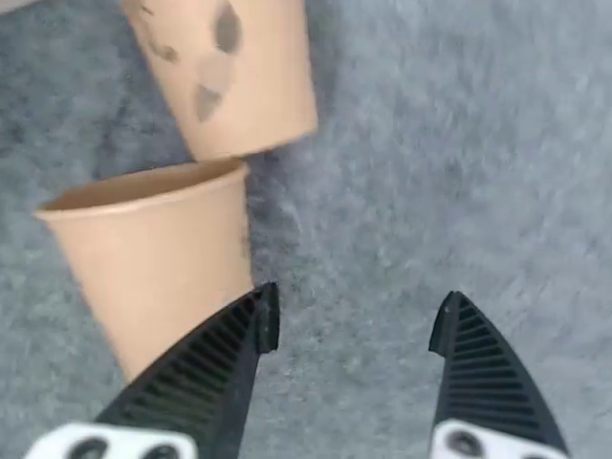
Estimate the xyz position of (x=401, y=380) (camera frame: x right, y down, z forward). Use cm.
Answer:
(4.7, 8.3, 23.9)

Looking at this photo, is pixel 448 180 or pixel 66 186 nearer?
pixel 66 186

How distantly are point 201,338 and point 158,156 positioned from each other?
0.117 m

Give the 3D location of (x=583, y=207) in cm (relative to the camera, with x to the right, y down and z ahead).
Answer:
(15.5, -1.3, 25.0)

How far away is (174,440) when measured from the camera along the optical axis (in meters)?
0.073

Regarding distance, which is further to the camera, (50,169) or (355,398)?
(355,398)

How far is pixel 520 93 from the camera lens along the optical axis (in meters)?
0.230

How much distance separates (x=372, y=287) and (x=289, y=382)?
0.214 feet

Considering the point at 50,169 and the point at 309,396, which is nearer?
the point at 50,169

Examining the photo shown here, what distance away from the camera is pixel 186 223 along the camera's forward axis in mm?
138

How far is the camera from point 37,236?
0.186 meters

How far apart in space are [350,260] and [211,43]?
0.403 ft

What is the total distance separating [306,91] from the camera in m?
0.161

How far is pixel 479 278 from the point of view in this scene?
0.241m

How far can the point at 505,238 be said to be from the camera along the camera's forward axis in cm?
24.1

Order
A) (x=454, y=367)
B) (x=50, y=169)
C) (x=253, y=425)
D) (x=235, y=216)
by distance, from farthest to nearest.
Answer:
(x=253, y=425) → (x=50, y=169) → (x=235, y=216) → (x=454, y=367)

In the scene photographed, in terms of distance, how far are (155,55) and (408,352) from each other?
0.618ft

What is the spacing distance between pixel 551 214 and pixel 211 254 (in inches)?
7.76

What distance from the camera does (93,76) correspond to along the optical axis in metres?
0.182

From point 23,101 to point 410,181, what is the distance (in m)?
0.178

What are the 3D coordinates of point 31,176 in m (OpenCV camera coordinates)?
(-0.120, -0.023, 0.182)

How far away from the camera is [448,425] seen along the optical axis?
7.7cm

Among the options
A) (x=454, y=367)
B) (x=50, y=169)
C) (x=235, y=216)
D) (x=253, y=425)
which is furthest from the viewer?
(x=253, y=425)
